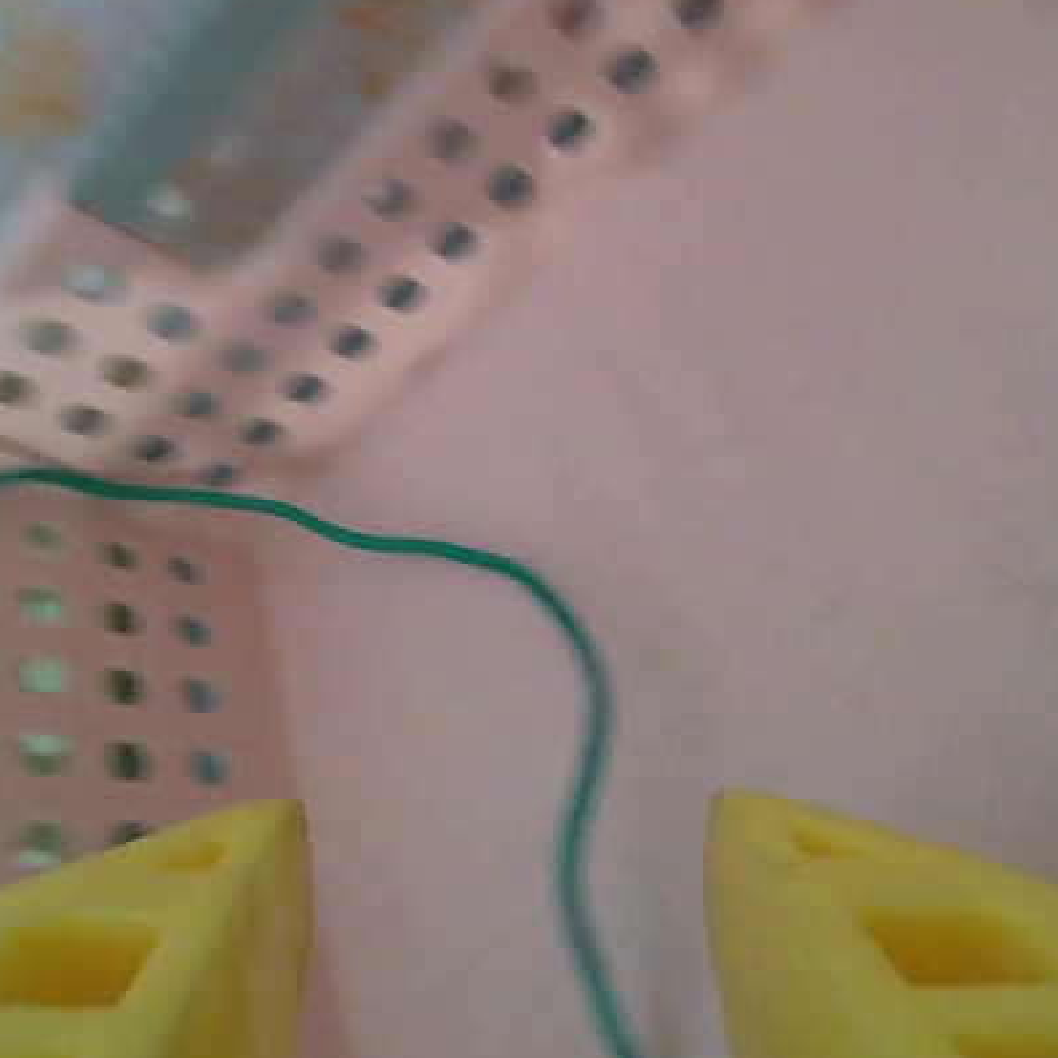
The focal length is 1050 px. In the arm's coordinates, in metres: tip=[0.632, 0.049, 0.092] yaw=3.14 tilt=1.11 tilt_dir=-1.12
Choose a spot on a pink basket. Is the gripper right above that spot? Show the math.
Pink basket: pixel (917, 351)
Spot straight below the gripper: (815, 885)
Error right in the picture ≈ 0.028 m
Error up in the picture ≈ 0.067 m
Picture right, in the arm's axes = (cos(yaw), sin(yaw)) = (cos(3.14), sin(3.14)) = (-1.000, 0.002)
Picture up, in the arm's axes = (-sin(yaw), cos(yaw)) = (-0.002, -1.000)
Move = error right × picture right + error up × picture up = 0.028 × (-1.000, 0.002) + 0.067 × (-0.002, -1.000) = (-0.028, -0.067) m
Goal = tip + move = (0.632, 0.049) + (-0.028, -0.067) = (0.604, -0.018) m
Distance to move = √((-0.028)² + (-0.067)²) = 0.073 m
Lined up (within 0.02 m)? 0.073 ≥ 0.02, so no
